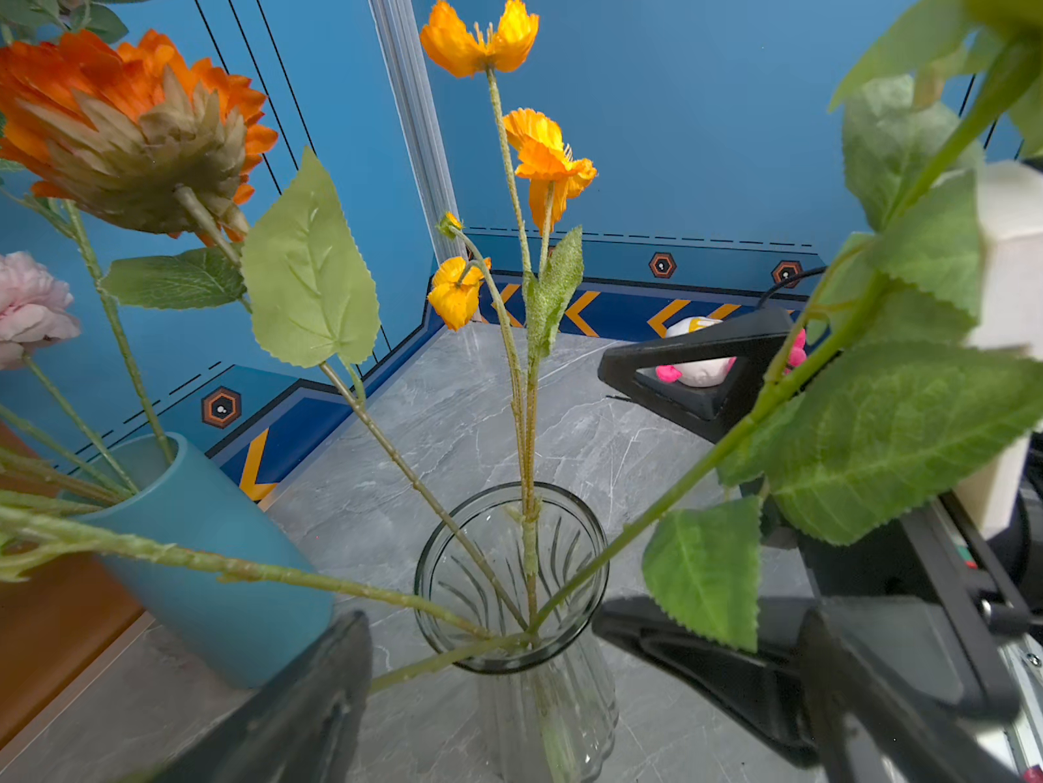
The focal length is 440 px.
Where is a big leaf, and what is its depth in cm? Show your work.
Position in the image: (308, 278)
Opposite edges: (243, 273), (358, 251)
Apparent size = sqrt((358 - 243)^2 + (273 - 251)^2) = 117 px
Real size: about 5.5 cm
Depth = focal length * real size / apparent size = 440 * 5.5 / 117 = 20.7 cm
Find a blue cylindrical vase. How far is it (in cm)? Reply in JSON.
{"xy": [247, 626], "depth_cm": 34.9}
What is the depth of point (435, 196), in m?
0.789
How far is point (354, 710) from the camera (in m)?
0.082
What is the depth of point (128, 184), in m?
0.180
